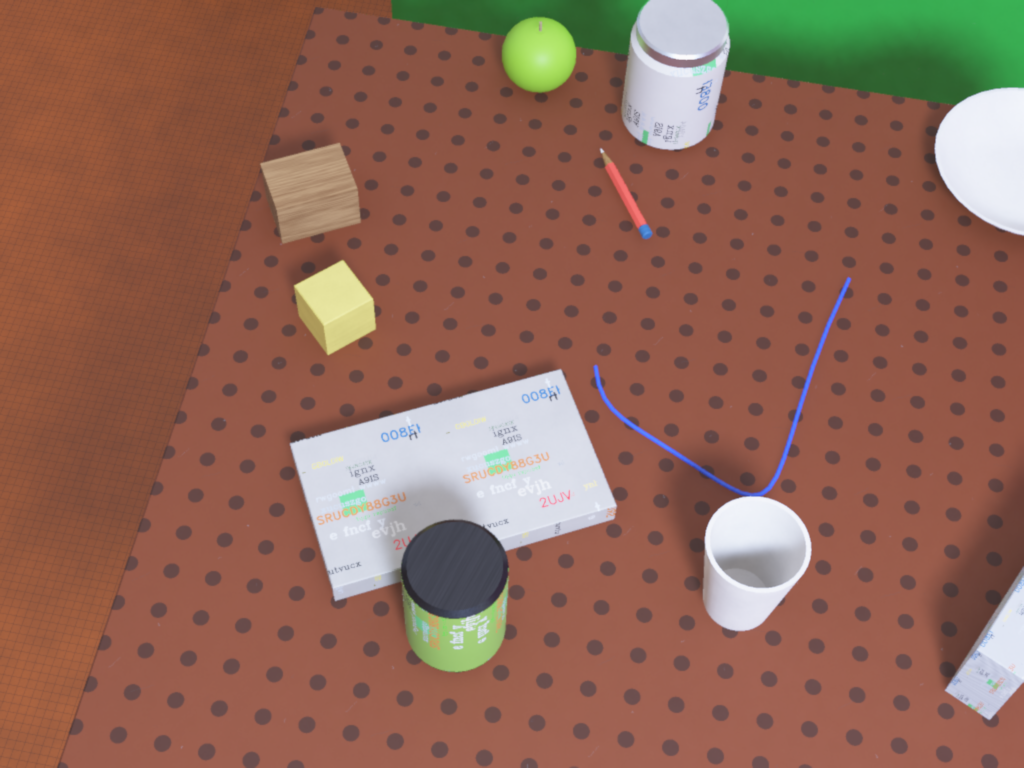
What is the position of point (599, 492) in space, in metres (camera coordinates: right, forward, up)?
(0.067, 1.183, -0.083)

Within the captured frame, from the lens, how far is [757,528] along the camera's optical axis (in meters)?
1.129

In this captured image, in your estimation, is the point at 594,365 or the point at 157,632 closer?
the point at 157,632

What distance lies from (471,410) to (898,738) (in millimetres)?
402

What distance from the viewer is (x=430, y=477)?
3.889 feet

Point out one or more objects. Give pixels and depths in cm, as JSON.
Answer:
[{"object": "cube", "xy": [335, 307], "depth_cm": 123.7}, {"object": "cup", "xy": [753, 559], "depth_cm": 116.1}]

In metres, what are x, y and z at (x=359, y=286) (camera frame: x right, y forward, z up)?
(-0.123, 1.248, 0.079)

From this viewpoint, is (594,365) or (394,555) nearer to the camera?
(394,555)

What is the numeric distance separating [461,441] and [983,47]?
3.058 ft

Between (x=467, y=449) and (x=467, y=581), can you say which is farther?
(x=467, y=449)

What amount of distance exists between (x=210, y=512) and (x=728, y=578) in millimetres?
403

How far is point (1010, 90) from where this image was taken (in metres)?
1.395

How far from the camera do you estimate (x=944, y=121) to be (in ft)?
4.509

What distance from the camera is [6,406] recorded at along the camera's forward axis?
230.9 cm

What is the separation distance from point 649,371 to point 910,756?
1.194 ft

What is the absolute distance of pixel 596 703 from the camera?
1122mm

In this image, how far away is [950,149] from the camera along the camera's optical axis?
137.7cm

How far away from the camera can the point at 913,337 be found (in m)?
1.293
